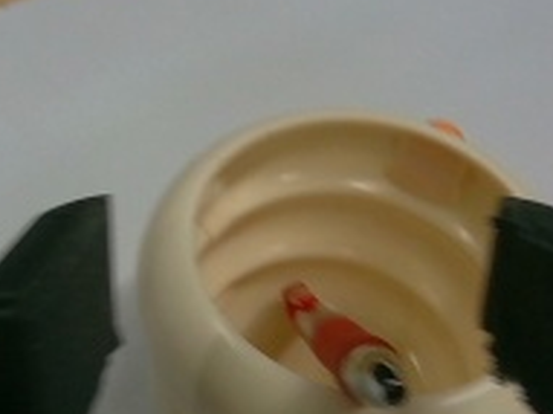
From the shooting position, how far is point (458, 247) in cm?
18.0

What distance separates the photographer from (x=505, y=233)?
0.312 feet

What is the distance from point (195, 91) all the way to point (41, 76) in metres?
0.08

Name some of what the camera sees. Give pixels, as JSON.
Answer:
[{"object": "holder", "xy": [325, 337]}]

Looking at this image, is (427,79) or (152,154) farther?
(427,79)

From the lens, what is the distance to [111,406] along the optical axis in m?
0.21

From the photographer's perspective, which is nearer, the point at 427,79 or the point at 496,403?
the point at 496,403

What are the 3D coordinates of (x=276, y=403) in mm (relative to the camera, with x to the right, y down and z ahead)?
(0, 37, 118)

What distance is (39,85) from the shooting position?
0.32 meters

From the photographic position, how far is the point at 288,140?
166mm

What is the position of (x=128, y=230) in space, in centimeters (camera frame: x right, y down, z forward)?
(-6.2, 1.0, 26.1)

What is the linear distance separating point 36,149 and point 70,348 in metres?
0.23

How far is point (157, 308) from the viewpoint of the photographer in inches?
5.18

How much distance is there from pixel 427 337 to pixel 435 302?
12 mm

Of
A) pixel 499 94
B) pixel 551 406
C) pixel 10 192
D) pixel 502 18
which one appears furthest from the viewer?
pixel 502 18

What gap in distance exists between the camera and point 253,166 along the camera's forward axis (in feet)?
0.54

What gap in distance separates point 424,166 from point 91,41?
0.24 m

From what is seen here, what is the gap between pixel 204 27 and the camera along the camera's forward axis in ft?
1.18
